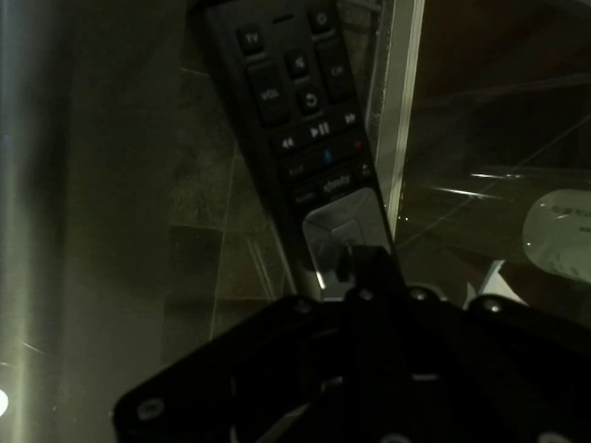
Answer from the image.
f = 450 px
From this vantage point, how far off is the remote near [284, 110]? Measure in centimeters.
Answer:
15 centimeters from the camera.
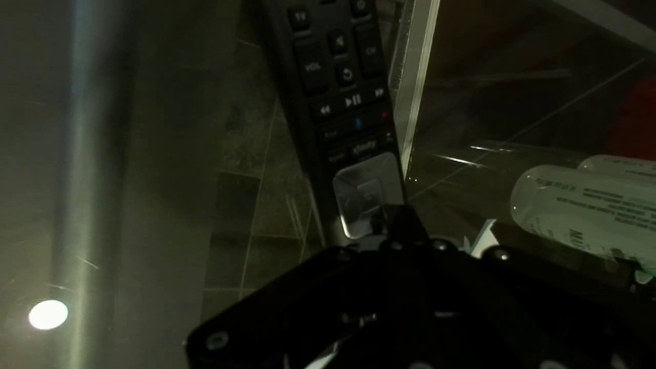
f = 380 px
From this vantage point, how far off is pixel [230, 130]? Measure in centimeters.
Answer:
17 centimeters from the camera.
